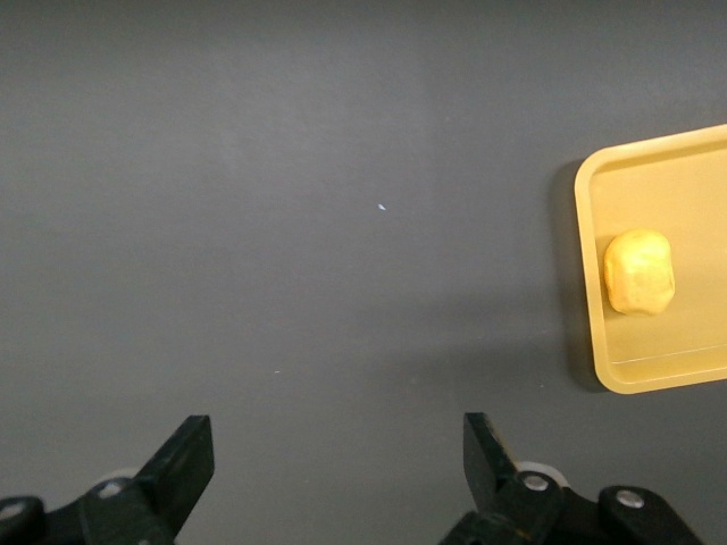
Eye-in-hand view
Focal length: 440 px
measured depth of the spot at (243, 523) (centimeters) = 55.1
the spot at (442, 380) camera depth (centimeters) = 51.0
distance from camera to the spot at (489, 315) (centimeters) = 49.5
